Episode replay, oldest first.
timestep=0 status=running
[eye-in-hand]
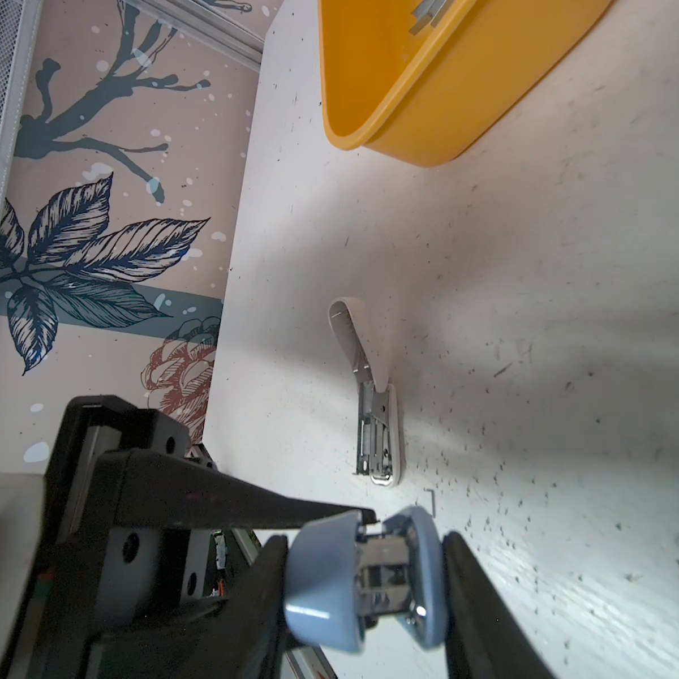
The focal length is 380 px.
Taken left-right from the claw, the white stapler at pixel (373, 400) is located 0.8 cm to the right.
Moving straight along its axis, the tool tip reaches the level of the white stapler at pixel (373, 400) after 12.9 cm.
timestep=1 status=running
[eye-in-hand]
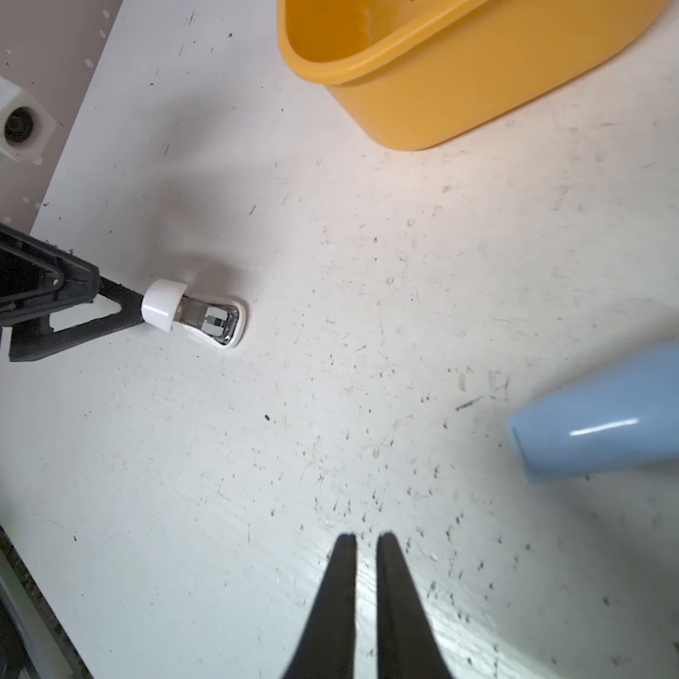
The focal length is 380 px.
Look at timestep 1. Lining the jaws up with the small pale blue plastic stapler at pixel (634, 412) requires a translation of 6.8 cm to the right and 2.9 cm up.
